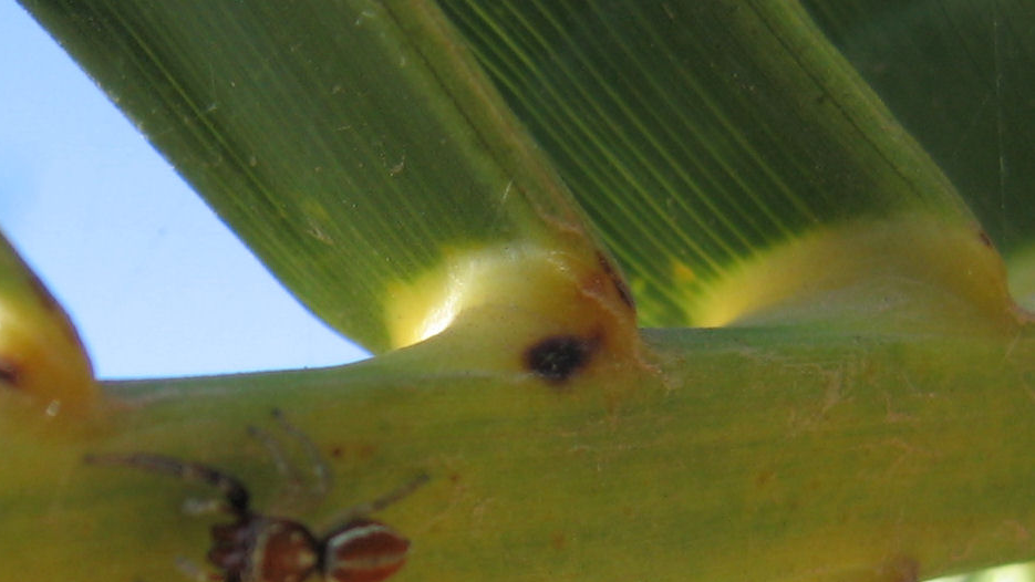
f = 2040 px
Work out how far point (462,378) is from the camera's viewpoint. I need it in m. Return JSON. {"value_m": 0.069}
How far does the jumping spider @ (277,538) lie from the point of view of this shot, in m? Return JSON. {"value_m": 0.068}
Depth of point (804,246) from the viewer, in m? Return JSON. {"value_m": 0.082}
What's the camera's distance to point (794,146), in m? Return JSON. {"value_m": 0.078}
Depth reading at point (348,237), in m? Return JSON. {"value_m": 0.073}
